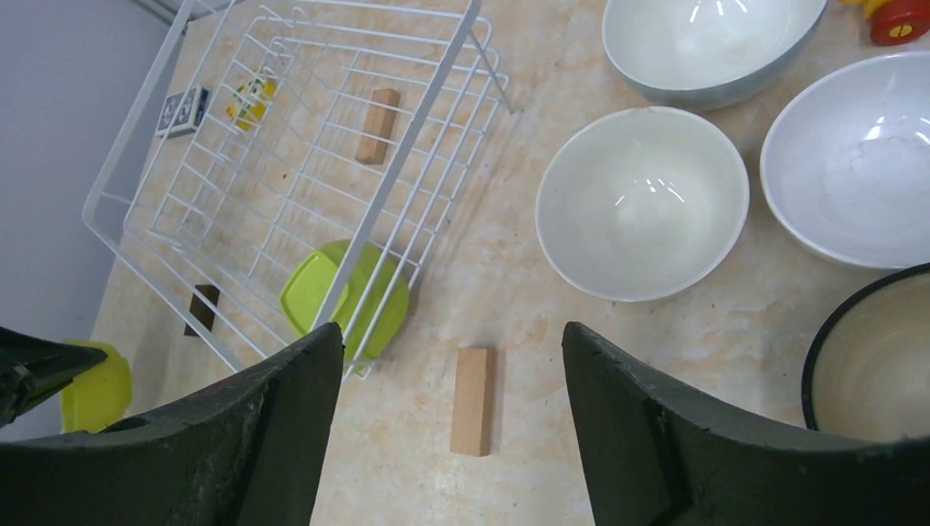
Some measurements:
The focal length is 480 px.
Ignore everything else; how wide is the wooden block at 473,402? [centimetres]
roughly 2.8 cm

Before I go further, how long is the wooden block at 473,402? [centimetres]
roughly 7.4 cm

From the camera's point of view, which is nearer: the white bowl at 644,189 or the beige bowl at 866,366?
the beige bowl

